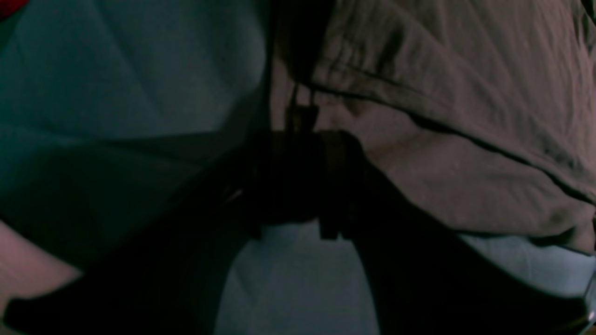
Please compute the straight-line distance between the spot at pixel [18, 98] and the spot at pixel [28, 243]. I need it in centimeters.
4.4 cm.
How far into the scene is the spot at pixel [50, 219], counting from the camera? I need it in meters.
0.078 m.
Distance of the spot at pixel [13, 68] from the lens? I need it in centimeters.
7.1 cm.
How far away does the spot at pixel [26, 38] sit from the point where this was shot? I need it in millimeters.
72 mm.
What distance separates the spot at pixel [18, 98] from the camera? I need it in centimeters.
7.3 cm.
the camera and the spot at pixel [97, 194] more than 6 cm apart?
Yes.
